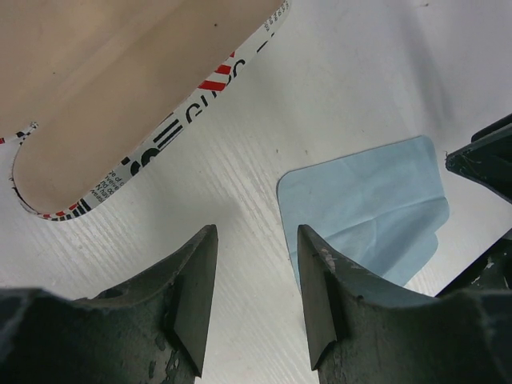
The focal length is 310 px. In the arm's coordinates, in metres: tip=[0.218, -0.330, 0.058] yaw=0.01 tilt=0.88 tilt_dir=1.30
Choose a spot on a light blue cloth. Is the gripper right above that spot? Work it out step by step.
Light blue cloth: at (376, 202)
Spot straight below the gripper: (232, 219)
Offset right in the picture ≈ 0.106 m
Offset up in the picture ≈ 0.008 m
Picture right, in the arm's axes = (cos(yaw), sin(yaw)) = (cos(0.01), sin(0.01)) = (1.000, 0.010)
Picture up, in the arm's axes = (-sin(yaw), cos(yaw)) = (-0.010, 1.000)
Move = offset right × picture right + offset up × picture up = 0.106 × (1.000, 0.010) + 0.008 × (-0.010, 1.000) = (0.106, 0.009) m
New position = tip + move = (0.218, -0.330) + (0.106, 0.009) = (0.324, -0.321) m
Distance to move = √(0.106² + 0.009²) = 0.106 m
Lined up (within 0.02 m)? 0.106 ≥ 0.02, so no
